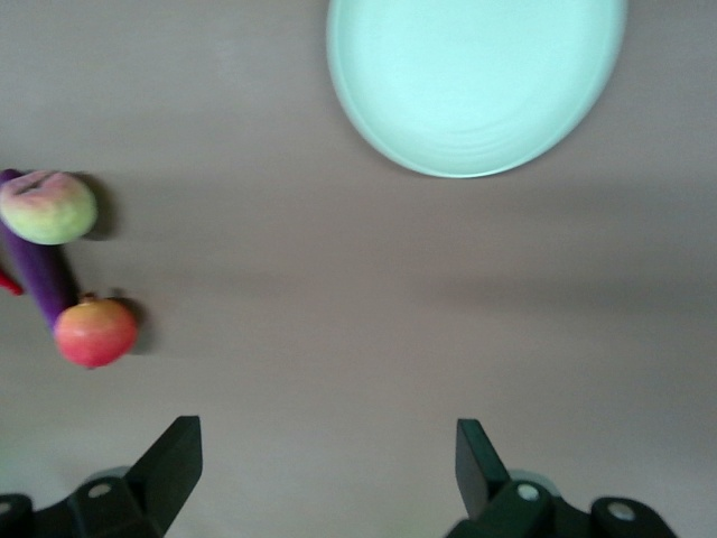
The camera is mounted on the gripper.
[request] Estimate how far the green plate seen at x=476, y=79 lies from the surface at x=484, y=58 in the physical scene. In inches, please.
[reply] roughly 0.7 inches
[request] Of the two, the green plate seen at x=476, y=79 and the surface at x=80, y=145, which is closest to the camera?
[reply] the green plate seen at x=476, y=79
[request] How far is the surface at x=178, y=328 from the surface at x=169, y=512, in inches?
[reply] roughly 17.0 inches
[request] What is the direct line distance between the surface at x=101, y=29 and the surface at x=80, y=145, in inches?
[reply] roughly 4.7 inches
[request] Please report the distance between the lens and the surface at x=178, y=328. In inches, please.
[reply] roughly 20.7 inches
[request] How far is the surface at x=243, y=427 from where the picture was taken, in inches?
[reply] roughly 22.2 inches
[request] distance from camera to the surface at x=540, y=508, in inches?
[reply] roughly 3.9 inches
